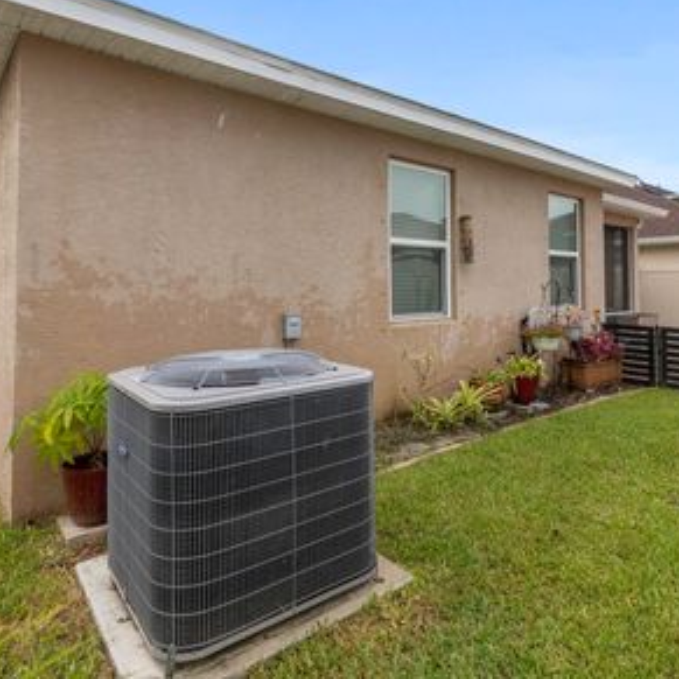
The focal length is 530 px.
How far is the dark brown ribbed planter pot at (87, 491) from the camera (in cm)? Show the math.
Edges: (84, 465), (84, 527)
Physical span: about 37.4 cm
Span in pixels = 527 - 465 = 62 px
Distance = focal length * physical span / span in pixels = 530 * 37.4 / 62 = 319.7 cm
